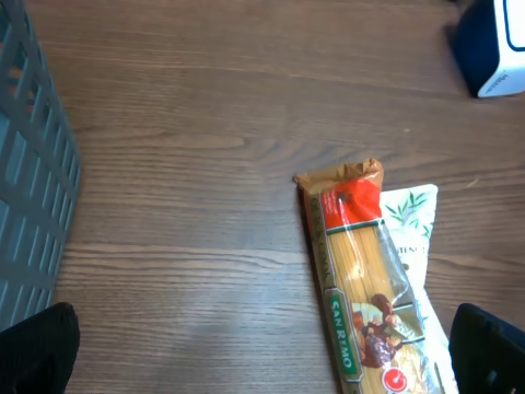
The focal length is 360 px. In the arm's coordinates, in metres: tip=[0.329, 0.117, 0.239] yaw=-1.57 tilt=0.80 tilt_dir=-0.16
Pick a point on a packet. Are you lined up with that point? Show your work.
Packet: pixel (372, 313)
Where the gripper would land if lowered straight down: (211, 322)
Gap right in the picture ≈ 0.138 m
Gap up in the picture ≈ 0.009 m
Picture right, in the arm's axes = (cos(yaw), sin(yaw)) = (cos(-1.57), sin(-1.57)) = (0.001, -1.000)
Picture up, in the arm's axes = (-sin(yaw), cos(yaw)) = (1.000, 0.001)
Move = gap right × picture right + gap up × picture up = 0.138 × (0.001, -1.000) + 0.009 × (1.000, 0.001) = (0.009, -0.138) m
Target = tip + move = (0.329, 0.117) + (0.009, -0.138) = (0.338, -0.021) m
Distance to move = √(0.009² + (-0.138)²) = 0.138 m
Lined up (within 0.02 m)? 0.138 ≥ 0.02, so no
